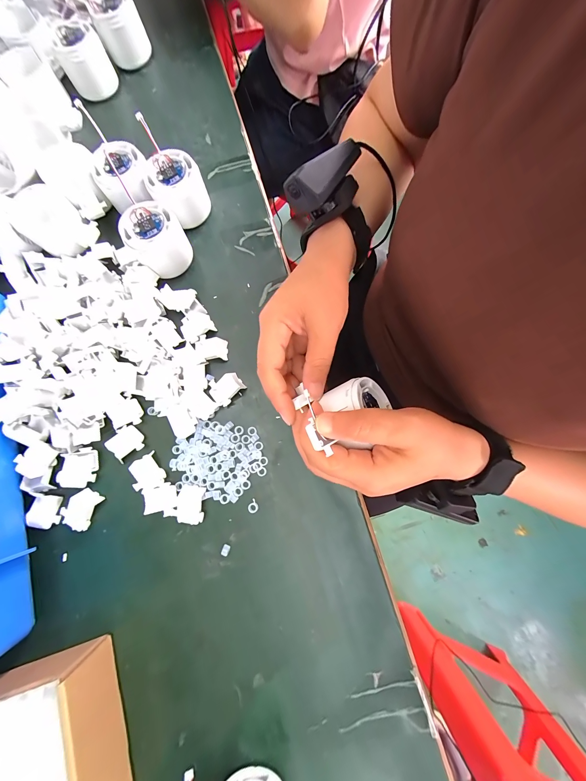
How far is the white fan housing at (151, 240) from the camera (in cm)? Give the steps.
Edge pixels: (127, 208), (188, 268)
Actual size ≈ 9.3 cm
Apparent size = √((188 − 127)² + (268 − 208)²) = 86 px
Focal length ≈ 270 px
Depth = focal length × actual size ÷ apparent size = 270 × 9.3 ÷ 86 = 29.2 cm
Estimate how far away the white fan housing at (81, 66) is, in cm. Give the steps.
Edge pixels: (64, 21), (104, 101)
Actual size ≈ 12.0 cm
Apparent size = √((104 − 64)² + (101 − 21)²) = 89 px
Depth = focal length × actual size ÷ apparent size = 270 × 12.0 ÷ 89 = 36.4 cm
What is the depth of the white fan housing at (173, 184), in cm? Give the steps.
Edge pixels: (155, 153), (202, 224)
Actual size ≈ 9.7 cm
Apparent size = √((202 − 155)² + (224 − 153)²) = 85 px
Depth = focal length × actual size ÷ apparent size = 270 × 9.7 ÷ 85 = 30.8 cm
